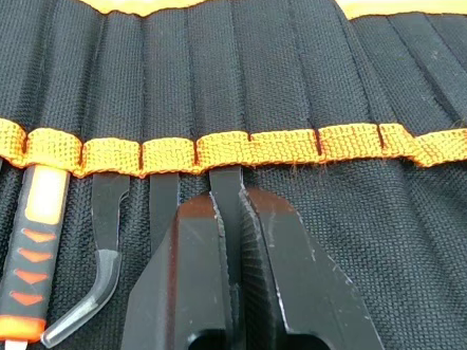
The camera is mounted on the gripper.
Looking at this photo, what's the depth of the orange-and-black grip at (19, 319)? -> Somewhere near 8.1cm.
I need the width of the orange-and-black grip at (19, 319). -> It's about 1.0cm across.
